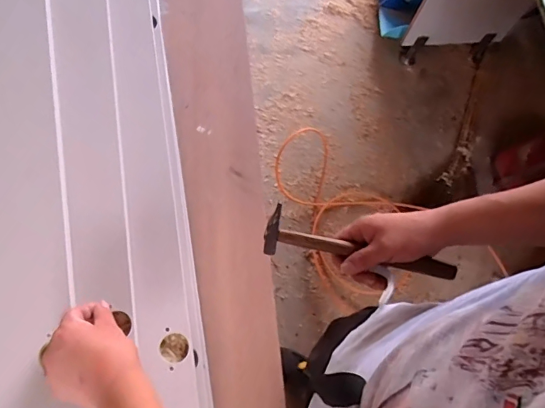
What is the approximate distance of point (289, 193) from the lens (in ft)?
5.13

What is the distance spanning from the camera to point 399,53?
5.924ft

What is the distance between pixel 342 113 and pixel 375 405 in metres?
1.46

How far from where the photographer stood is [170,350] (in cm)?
58.1

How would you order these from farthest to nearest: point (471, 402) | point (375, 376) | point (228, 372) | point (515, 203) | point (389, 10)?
point (389, 10)
point (228, 372)
point (515, 203)
point (375, 376)
point (471, 402)

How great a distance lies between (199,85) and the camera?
77.4 cm

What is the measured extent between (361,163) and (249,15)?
2.649 feet

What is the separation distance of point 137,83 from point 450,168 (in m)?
1.33

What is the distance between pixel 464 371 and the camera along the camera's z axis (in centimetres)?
30.6

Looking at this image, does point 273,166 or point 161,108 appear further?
point 273,166

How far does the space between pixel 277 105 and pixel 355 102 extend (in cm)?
30.8

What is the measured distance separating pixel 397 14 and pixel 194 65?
1.45 meters

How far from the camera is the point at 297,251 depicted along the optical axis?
150.2 cm

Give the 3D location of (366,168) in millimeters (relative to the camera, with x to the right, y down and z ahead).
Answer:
(348, -131, 1660)

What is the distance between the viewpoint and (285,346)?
140.0 centimetres

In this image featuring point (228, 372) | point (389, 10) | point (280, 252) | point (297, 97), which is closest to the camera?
point (228, 372)

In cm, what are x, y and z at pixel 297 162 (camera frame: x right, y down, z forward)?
(9.1, -14.9, 161.1)

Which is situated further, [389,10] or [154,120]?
[389,10]

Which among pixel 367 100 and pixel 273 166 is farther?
pixel 367 100

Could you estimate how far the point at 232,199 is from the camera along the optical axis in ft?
2.39

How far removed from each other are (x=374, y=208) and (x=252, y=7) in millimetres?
1001

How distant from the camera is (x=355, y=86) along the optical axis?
176.5cm

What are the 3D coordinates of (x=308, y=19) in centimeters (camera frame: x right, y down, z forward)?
(14.9, -76.8, 186.7)
